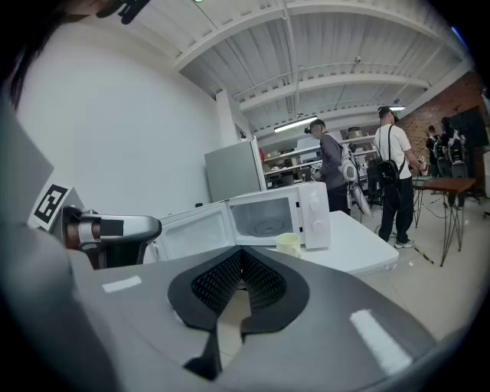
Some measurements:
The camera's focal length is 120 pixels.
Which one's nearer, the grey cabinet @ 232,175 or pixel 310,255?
Pixel 310,255.

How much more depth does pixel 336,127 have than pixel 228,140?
That's about 850 millimetres.

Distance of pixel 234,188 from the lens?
Close to 1023 millimetres.

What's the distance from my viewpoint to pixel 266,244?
Somewhere near 483 millimetres.

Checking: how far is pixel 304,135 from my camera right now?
The camera is 3011 millimetres from pixel 304,135.

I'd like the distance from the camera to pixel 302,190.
It's roughly 367 millimetres from the lens.

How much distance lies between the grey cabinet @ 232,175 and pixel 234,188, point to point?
Looks like 119 millimetres.

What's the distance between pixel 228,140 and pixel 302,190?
About 1531 millimetres, straight-line.

